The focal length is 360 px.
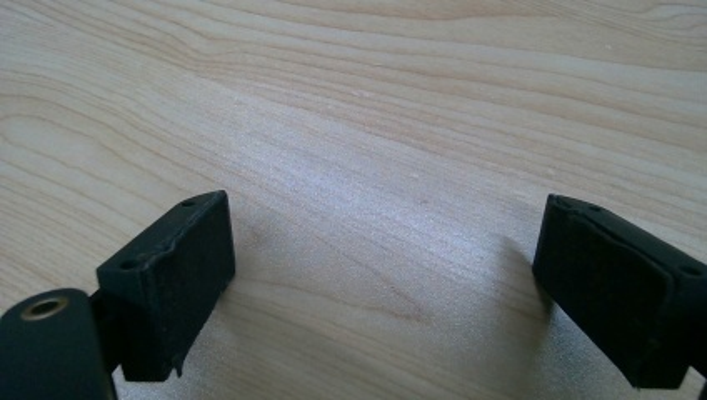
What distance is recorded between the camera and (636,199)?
0.110 meters

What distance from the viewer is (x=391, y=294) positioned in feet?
0.317

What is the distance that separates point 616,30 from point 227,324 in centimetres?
17.7

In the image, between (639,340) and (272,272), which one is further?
(272,272)

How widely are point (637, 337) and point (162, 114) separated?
141 millimetres

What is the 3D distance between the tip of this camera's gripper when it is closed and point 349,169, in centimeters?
1.9

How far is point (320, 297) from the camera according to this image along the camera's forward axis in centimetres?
9.6

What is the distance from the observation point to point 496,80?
131 mm

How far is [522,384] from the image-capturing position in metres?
0.087

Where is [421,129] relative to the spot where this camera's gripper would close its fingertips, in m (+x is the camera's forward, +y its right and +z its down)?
(0.009, 0.014, -0.030)

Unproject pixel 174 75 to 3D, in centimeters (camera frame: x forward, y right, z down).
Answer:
(13.2, -6.5, -4.5)

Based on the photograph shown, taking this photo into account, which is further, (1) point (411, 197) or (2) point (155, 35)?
(2) point (155, 35)

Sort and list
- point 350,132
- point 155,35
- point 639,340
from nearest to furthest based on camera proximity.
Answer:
point 639,340 → point 350,132 → point 155,35

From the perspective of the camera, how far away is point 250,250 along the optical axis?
10.2cm

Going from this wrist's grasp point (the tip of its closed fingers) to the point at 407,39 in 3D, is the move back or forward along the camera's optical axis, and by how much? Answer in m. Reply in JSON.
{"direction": "forward", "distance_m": 0.028}

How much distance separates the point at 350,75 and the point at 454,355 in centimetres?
9.7

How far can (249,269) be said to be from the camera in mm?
100

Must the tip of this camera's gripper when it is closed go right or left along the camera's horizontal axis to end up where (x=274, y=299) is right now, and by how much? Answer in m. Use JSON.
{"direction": "left", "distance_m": 0.030}

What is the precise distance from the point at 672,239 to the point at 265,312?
0.117 metres

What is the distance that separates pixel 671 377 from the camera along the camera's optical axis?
6.1 cm

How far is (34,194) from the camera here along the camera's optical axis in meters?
0.110

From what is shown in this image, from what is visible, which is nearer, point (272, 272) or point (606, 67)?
point (272, 272)

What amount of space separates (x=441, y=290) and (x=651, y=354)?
45 mm

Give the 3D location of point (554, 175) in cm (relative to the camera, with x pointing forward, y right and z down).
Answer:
(11.3, 6.3, -0.8)

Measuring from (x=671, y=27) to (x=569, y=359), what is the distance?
0.467 feet

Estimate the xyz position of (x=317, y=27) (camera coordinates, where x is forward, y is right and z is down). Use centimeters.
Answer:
(14.3, -1.4, -6.8)

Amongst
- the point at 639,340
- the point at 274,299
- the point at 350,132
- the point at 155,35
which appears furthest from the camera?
the point at 155,35
